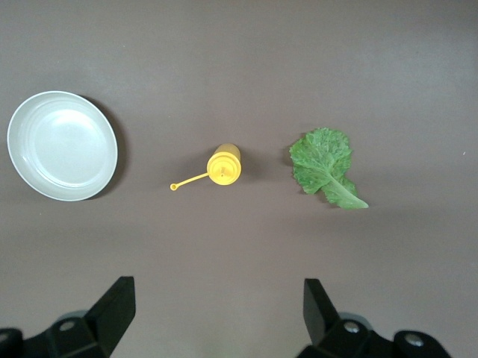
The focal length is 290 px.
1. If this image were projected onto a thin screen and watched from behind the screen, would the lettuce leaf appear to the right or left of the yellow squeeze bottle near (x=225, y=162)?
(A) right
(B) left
B
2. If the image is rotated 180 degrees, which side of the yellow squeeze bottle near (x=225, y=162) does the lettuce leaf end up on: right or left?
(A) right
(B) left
B
